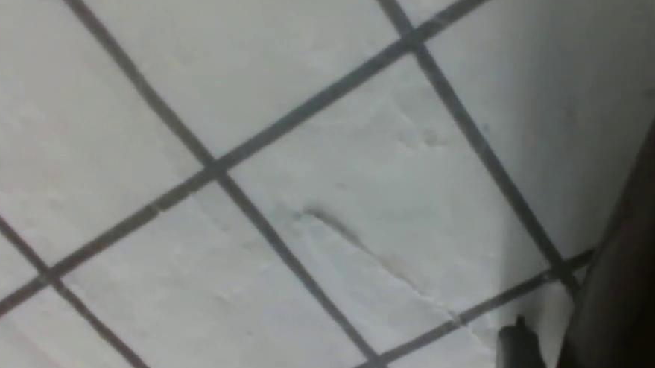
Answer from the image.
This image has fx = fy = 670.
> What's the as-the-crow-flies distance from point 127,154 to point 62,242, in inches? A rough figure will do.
1
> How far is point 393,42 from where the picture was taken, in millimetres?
104
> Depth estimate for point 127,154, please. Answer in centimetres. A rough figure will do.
12
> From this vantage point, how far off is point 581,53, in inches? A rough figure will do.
4
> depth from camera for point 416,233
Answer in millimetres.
116
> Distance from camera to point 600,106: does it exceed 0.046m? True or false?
true
